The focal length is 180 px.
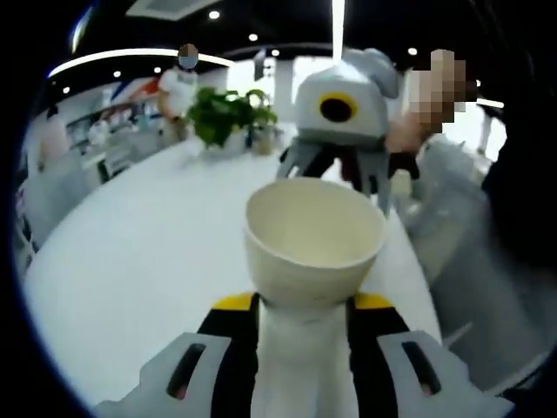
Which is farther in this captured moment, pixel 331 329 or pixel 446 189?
pixel 446 189

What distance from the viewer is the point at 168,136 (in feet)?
3.607

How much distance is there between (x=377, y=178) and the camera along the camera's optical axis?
15.0 cm

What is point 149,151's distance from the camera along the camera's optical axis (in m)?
1.760

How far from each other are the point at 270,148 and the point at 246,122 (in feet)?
0.482

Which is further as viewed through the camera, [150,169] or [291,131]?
[291,131]

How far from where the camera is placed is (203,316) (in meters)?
0.181

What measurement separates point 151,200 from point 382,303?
55.4cm

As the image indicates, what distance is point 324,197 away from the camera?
11.4 centimetres

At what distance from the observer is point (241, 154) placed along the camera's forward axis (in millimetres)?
724

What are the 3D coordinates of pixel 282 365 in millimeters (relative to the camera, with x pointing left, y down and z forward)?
(16, 155, 144)

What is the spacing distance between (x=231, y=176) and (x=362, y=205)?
1.631 feet

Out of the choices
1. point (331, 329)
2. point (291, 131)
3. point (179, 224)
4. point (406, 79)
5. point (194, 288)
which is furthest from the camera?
point (406, 79)

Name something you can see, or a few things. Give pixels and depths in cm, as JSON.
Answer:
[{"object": "white table", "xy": [148, 260], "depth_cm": 23.5}]

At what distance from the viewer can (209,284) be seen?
8.74 inches

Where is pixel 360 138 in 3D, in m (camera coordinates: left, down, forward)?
(-0.050, -0.060, 0.132)

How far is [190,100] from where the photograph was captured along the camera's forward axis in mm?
1118

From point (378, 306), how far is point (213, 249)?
26.5 centimetres
